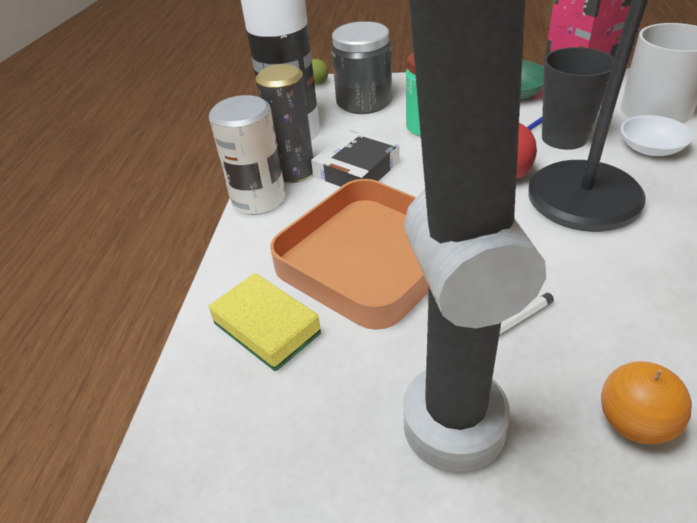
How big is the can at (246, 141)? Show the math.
Physical span: about 13.2 cm
Edge pixels: (235, 97), (265, 213)
Span in the image = sqrt((265 - 235)^2 + (213 - 97)^2) = 120 px
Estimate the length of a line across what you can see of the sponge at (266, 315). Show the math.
Physical span: about 6.3 cm
Edge pixels: (243, 346), (285, 292)
Span in the image = sqrt((285 - 243)^2 + (346 - 292)^2) = 68 px
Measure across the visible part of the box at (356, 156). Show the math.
Physical span: about 10.9 cm
Edge pixels: (311, 163), (398, 150)
Span in the image = sqrt((398 - 311)^2 + (163 - 150)^2) = 88 px
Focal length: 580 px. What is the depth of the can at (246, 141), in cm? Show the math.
Distance from the camera = focal length * physical span / span in the image = 580 * 13.2 / 120 = 63.8 cm
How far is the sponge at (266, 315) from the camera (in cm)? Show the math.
Distance from the camera = focal length * physical span / span in the image = 580 * 6.3 / 68 = 53.7 cm
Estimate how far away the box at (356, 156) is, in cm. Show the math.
Distance from the camera = focal length * physical span / span in the image = 580 * 10.9 / 88 = 71.8 cm
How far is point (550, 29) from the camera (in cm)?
82.0
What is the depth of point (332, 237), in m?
0.63
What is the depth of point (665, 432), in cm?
40.1
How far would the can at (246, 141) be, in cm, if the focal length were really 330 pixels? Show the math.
Distance from the camera = focal length * physical span / span in the image = 330 * 13.2 / 120 = 36.3 cm
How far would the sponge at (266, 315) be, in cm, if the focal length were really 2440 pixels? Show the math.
Distance from the camera = focal length * physical span / span in the image = 2440 * 6.3 / 68 = 226.1 cm
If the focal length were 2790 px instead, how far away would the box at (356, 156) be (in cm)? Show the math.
Distance from the camera = focal length * physical span / span in the image = 2790 * 10.9 / 88 = 345.6 cm
